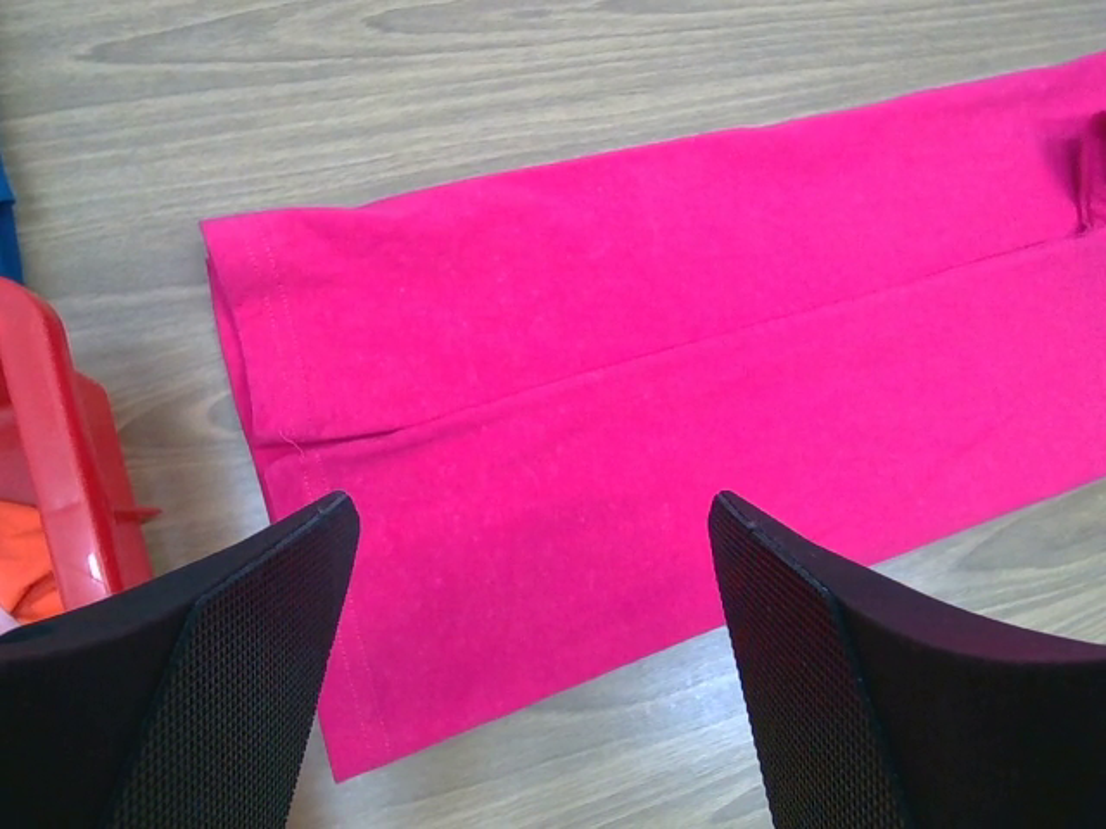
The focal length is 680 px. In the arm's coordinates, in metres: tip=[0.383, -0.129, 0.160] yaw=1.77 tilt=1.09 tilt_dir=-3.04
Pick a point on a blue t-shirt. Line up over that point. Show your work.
Blue t-shirt: at (9, 251)
Spot straight below the gripper: (485, 533)
Offset right in the image ≈ -0.188 m
Offset up in the image ≈ 0.108 m
Image right, in the arm's axes = (cos(yaw), sin(yaw)) = (cos(1.77), sin(1.77)) = (-0.198, 0.980)
Image up, in the arm's axes = (-sin(yaw), cos(yaw)) = (-0.980, -0.198)
Move = offset right · image right + offset up · image up = -0.188 · (-0.198, 0.980) + 0.108 · (-0.980, -0.198) = (-0.069, -0.206) m
New position = tip + move = (0.383, -0.129) + (-0.069, -0.206) = (0.314, -0.335) m
Distance to move = √((-0.069)² + (-0.206)²) = 0.217 m
Lined up to begin with (within 0.02 m)? 0.217 ≥ 0.02, so no
